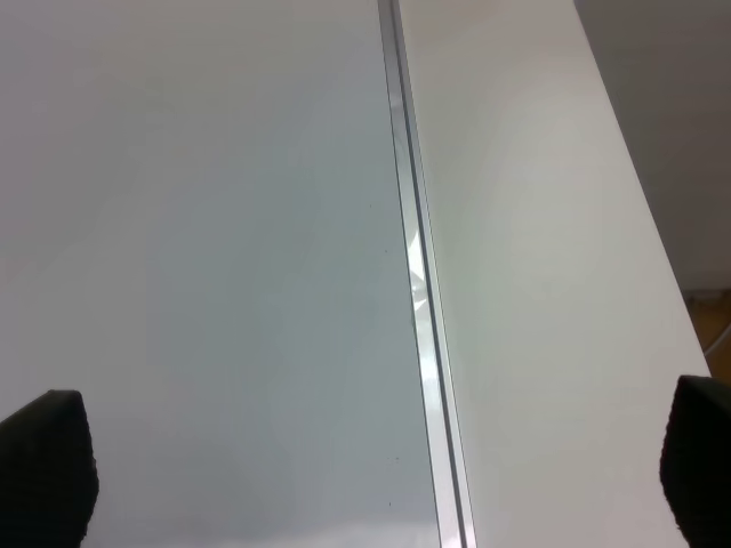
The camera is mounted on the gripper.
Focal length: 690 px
distance from camera to the point at column 626, row 211?

About 19.1 inches.

The point at column 412, row 69 is further than the point at column 530, row 215 by how much?

Just about 3.2 inches.

Quick check: how far is the point at column 61, row 24 from the point at column 626, row 211?

Straight line: 18.3 inches.

the depth at the point at column 61, row 24?

The point at column 61, row 24 sits about 22.5 inches away.

Does the point at column 450, row 498 fall at a range of less than 21 inches from the camera? Reply YES or NO.

YES

Verify: the point at column 569, row 153 has smaller depth from the camera than the point at column 666, row 216. Reply YES or NO.

YES

